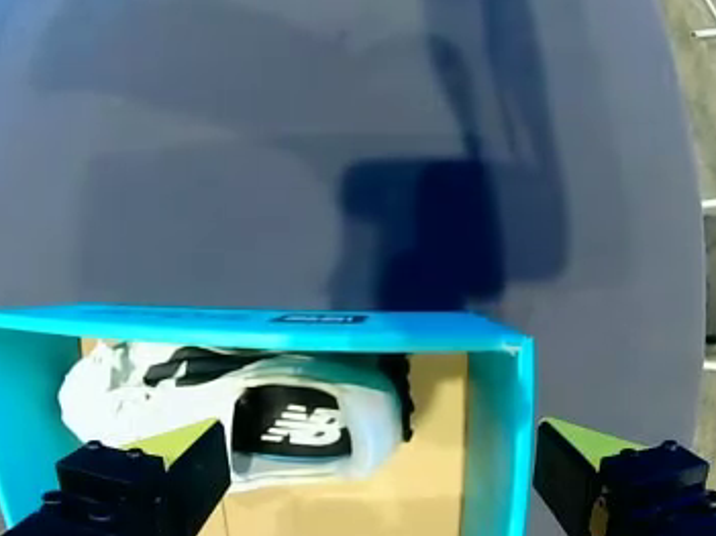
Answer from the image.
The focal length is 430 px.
Find the distance between pixel x=84, y=316 and the camera. Measure in inches.
In camera coordinates, pixel x=84, y=316 has a depth of 9.5 in.
Not the pixel distance, the real one: how far is pixel x=653, y=270 from the shoe at x=286, y=416? Measure in inches.
A string stretched from pixel x=653, y=270 to the shoe at x=286, y=416 would measure 12.9 in.
How far are pixel x=217, y=54 and pixel x=639, y=288 from each other? Measure in inches.
A straight line from pixel x=217, y=54 to pixel x=639, y=288 would be 17.3 in long.
